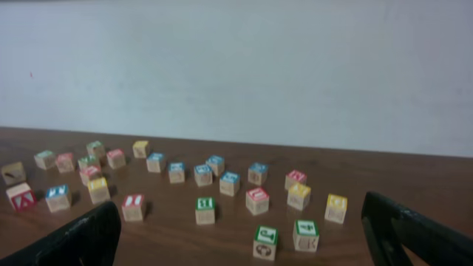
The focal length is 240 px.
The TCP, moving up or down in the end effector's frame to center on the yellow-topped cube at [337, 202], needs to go 20 cm down.
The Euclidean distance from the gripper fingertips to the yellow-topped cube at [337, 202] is 36 cm.
